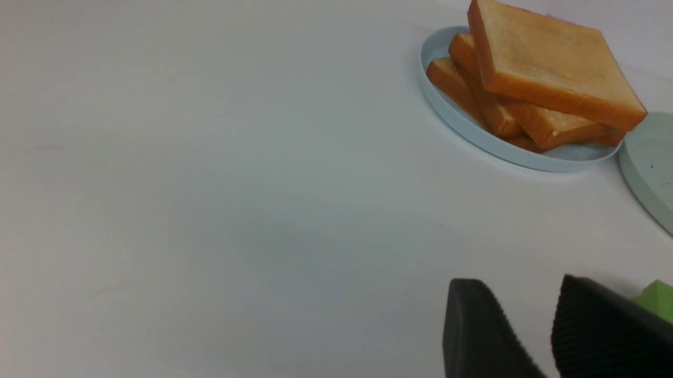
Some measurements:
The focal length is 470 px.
**Let me know the depth of the green cube. Give it in mm. Return JSON.**
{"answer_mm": 256}

**Find the distance between the spot at pixel x=12, y=123 and the camera. Give it in mm. Return JSON.**
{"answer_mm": 269}

**Tell me the distance between the camera and the toast @ x=547, y=63. Give it in mm. Return JSON.**
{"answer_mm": 344}

